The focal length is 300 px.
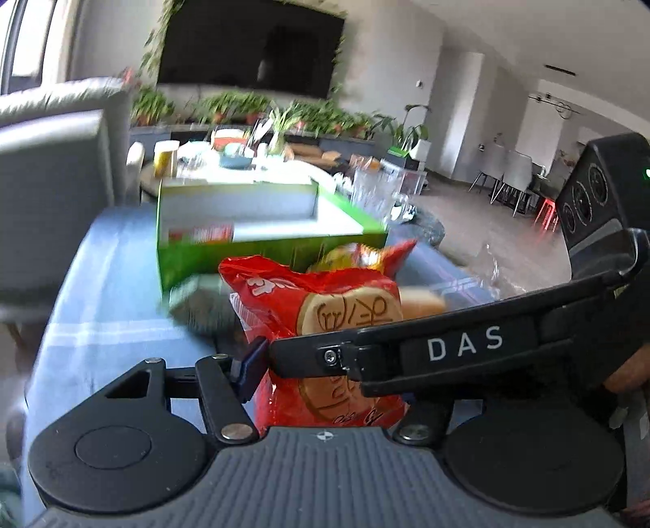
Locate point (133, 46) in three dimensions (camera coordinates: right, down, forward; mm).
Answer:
(-1469, -1715, 1489)

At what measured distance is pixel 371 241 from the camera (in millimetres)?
370

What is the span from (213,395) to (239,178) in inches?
40.43

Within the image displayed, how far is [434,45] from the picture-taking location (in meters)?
2.786

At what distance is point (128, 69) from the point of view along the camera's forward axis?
1.528 metres

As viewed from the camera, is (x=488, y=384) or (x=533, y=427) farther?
(x=488, y=384)

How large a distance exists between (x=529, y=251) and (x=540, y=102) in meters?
3.324

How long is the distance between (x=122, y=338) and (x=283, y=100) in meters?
2.733

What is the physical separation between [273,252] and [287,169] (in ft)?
3.265

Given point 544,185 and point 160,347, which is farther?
point 544,185

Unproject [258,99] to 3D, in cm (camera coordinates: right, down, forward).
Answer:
(-55.5, -143.4, 221.8)

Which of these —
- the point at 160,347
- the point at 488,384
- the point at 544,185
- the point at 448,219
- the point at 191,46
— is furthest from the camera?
the point at 544,185

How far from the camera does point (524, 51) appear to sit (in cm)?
281.5

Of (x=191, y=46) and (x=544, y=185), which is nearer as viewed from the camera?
(x=191, y=46)

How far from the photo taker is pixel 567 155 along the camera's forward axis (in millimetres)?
3908

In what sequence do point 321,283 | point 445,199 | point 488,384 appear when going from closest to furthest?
point 488,384, point 321,283, point 445,199

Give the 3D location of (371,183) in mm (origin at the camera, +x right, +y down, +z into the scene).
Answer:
(77, -148, 494)

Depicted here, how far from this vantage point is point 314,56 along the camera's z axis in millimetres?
2297

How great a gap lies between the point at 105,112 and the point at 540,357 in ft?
2.301

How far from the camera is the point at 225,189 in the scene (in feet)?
1.467

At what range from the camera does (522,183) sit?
343.4 centimetres

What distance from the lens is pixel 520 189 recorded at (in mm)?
3510

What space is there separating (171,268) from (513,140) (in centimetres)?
581.1
